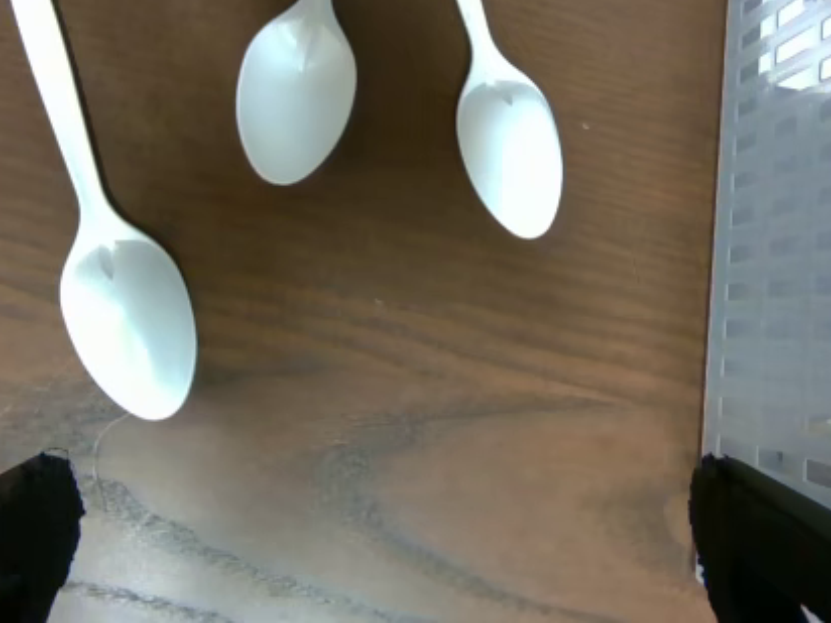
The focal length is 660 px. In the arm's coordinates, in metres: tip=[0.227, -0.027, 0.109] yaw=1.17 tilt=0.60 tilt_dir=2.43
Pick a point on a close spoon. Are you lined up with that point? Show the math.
Close spoon: at (124, 297)
Where the gripper would land, going straight down: (300, 405)
Gap right in the image ≈ -0.055 m
Gap up in the image ≈ 0.034 m
Image right, in the arm's axes = (cos(yaw), sin(yaw)) = (cos(1.17), sin(1.17)) = (0.390, 0.921)
Image up, in the arm's axes = (-sin(yaw), cos(yaw)) = (-0.921, 0.390)
Move = gap right × image right + gap up × image up = -0.055 × (0.390, 0.921) + 0.034 × (-0.921, 0.390) = (-0.053, -0.037) m
Goal = tip + move = (0.227, -0.027) + (-0.053, -0.037) = (0.174, -0.064) m
Length of the move = √((-0.053)² + (-0.037)²) = 0.065 m
Lined up (within 0.02 m)? 0.065 ≥ 0.02, so no
